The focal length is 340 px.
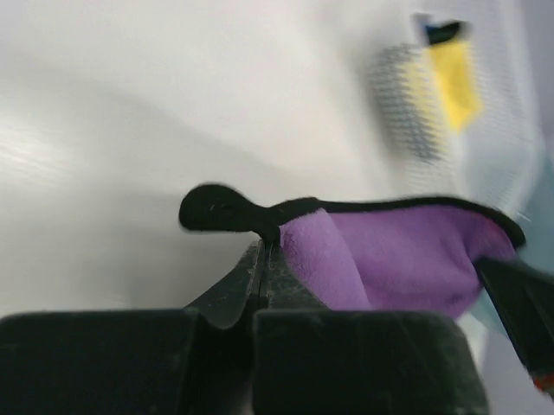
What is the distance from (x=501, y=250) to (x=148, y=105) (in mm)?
295

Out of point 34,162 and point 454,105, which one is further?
point 454,105

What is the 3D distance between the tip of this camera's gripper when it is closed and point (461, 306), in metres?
0.174

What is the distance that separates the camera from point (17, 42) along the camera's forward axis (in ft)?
0.751

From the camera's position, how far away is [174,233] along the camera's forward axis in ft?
0.980

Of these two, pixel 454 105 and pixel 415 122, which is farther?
pixel 454 105

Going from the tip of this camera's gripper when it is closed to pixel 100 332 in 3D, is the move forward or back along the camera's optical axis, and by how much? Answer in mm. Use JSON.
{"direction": "back", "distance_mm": 117}

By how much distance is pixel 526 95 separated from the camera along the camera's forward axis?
519 mm

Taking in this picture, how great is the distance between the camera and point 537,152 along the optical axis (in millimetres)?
547

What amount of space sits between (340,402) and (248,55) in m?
0.353

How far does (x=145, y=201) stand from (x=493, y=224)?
0.268 metres

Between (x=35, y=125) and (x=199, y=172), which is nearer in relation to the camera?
(x=35, y=125)

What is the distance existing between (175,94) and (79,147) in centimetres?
9.1

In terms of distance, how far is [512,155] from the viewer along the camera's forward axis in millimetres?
571

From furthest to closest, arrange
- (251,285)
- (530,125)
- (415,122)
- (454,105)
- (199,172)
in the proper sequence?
(530,125)
(454,105)
(415,122)
(199,172)
(251,285)

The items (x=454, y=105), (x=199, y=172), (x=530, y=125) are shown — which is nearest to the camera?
(x=199, y=172)

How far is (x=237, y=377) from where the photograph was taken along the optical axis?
6.0cm

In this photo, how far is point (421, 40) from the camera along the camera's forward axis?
33.9 centimetres

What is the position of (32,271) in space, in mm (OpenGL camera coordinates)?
(-176, -43, -239)

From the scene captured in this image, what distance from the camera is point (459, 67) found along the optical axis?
46.9 cm

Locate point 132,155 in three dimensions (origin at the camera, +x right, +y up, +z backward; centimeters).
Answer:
(-12.1, 4.7, -27.6)

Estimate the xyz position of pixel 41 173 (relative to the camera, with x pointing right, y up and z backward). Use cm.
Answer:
(-17.0, 2.8, -23.9)

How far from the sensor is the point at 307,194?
1.272 ft

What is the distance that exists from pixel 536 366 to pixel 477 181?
0.408 metres

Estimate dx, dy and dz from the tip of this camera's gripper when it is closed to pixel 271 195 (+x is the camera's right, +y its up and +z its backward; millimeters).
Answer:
(-3, 34, -210)

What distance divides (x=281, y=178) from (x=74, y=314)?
33.6 cm

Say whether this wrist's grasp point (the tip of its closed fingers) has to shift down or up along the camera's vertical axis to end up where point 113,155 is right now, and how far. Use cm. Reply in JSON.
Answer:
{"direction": "up", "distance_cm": 6.2}
